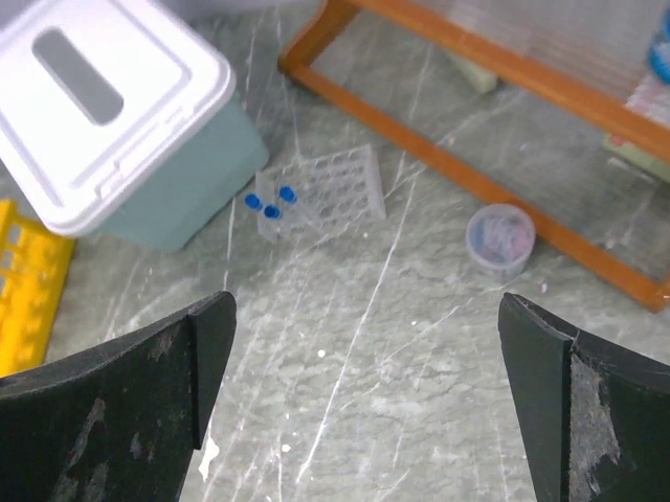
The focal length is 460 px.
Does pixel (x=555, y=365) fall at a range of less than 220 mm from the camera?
Yes
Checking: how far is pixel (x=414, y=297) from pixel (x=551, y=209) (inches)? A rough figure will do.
Approximately 6 in
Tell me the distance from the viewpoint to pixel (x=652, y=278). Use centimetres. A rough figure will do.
Approximately 38 cm
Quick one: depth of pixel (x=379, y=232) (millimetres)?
Approximately 484 mm
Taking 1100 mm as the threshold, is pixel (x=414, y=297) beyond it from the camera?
No
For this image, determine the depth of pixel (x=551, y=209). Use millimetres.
Approximately 433 mm
